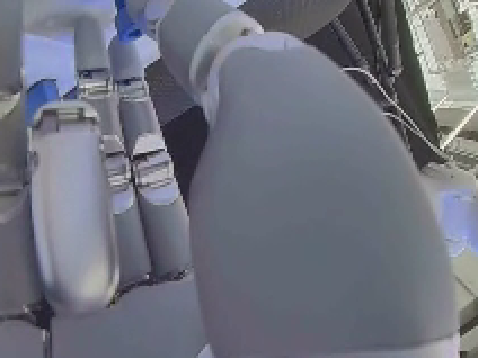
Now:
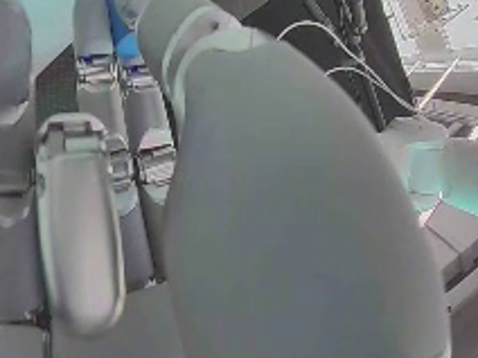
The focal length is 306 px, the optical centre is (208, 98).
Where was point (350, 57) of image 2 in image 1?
[385, 98]
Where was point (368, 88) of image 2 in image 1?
[400, 131]
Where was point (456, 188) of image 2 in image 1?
out of view
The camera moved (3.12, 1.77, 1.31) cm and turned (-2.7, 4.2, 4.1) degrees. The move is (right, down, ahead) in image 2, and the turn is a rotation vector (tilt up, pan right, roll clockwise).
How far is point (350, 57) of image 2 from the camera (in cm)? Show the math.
Match in image 1: (385, 98)
Lens distortion: too large to triangulate
Estimated depth ≈ 63.5 cm
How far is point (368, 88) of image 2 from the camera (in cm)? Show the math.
Match in image 1: (400, 131)
Lens distortion: too large to triangulate
Estimated depth ≈ 61.1 cm
